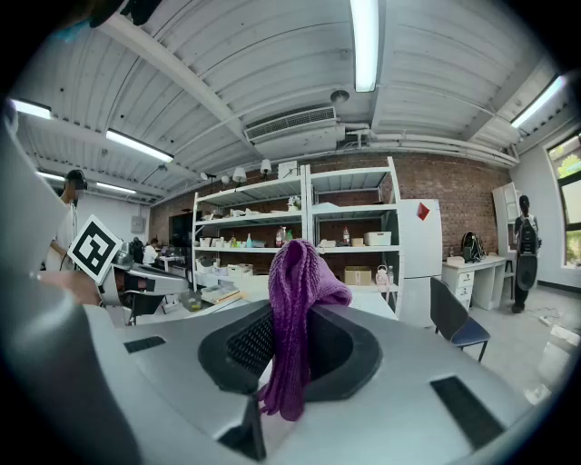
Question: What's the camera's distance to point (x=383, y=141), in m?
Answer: 1.62

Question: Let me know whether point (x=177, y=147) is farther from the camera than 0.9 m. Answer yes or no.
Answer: Yes.

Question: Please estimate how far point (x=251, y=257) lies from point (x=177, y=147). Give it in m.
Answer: 2.59

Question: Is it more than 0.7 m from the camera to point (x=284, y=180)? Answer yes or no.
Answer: Yes.

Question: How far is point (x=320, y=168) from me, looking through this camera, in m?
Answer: 2.18

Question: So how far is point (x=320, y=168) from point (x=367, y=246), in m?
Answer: 1.53

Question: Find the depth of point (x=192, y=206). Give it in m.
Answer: 3.13

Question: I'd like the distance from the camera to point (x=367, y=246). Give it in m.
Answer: 1.31

